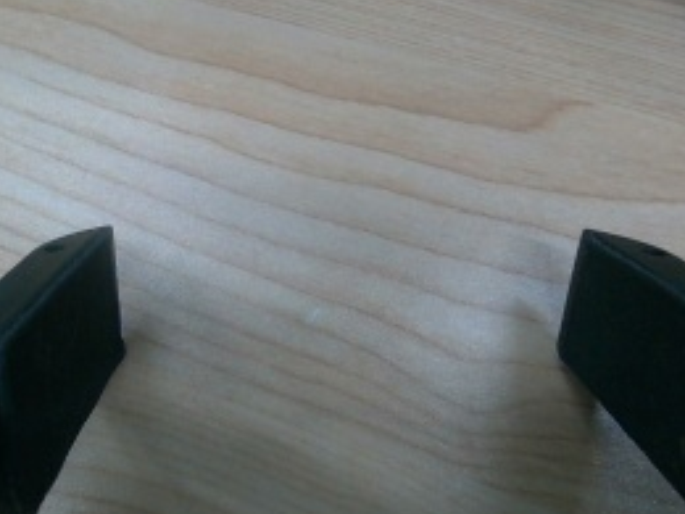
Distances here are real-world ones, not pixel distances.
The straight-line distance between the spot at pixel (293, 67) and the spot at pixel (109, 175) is 49mm.
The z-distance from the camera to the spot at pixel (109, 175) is 115mm.
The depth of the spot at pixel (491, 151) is 125mm.
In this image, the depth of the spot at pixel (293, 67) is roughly 131mm.
